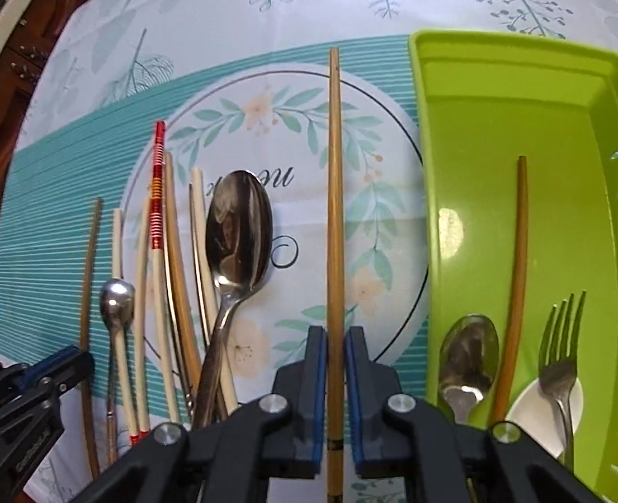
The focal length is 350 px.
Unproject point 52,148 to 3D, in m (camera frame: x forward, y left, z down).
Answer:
(0.259, 0.259, -0.100)

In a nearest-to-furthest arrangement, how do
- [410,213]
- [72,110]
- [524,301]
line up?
[524,301] < [410,213] < [72,110]

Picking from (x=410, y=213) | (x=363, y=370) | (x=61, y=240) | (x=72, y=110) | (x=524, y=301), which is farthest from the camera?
(x=72, y=110)

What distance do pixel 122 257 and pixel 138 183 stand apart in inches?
2.03

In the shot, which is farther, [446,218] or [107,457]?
[107,457]

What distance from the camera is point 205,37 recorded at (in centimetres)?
22.1

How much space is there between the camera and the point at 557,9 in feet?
0.496

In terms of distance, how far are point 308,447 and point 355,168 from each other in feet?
0.450

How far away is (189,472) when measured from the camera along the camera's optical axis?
64mm

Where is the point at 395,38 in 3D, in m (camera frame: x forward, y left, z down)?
(0.178, -0.052, -0.132)

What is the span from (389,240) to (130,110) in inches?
8.68

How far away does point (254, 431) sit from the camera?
0.070 metres

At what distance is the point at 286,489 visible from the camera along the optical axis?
15.5 cm

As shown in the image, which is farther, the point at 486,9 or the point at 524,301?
the point at 486,9

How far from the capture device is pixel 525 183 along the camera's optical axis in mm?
142

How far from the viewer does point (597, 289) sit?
12.5 cm

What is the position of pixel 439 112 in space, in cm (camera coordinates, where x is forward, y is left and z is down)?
(16.0, -6.8, -7.3)

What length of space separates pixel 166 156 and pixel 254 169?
2.65 inches

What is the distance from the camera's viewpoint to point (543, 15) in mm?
154

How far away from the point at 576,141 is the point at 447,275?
108 mm

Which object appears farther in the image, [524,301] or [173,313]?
[173,313]

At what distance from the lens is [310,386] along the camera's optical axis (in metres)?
0.087

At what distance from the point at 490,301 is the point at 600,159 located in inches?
4.15
